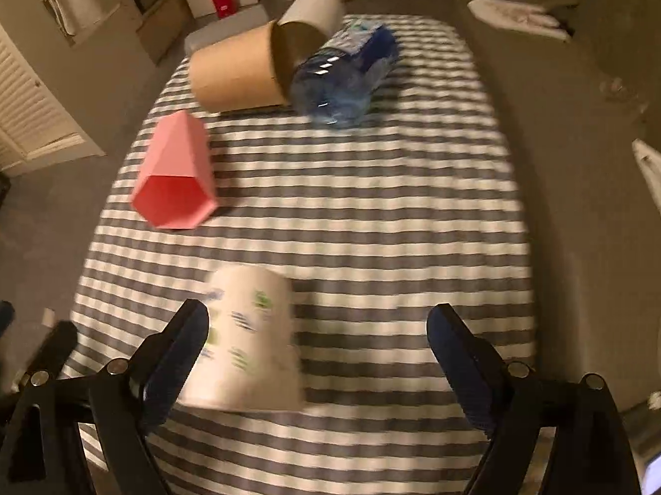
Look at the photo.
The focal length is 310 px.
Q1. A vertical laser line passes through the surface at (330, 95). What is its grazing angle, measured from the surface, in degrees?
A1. 2

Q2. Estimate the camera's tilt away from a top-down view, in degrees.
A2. 23

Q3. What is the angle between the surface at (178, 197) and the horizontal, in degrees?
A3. 89

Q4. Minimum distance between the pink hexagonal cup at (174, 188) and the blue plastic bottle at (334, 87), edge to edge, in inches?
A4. 3.2

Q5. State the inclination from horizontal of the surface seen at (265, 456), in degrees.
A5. 0

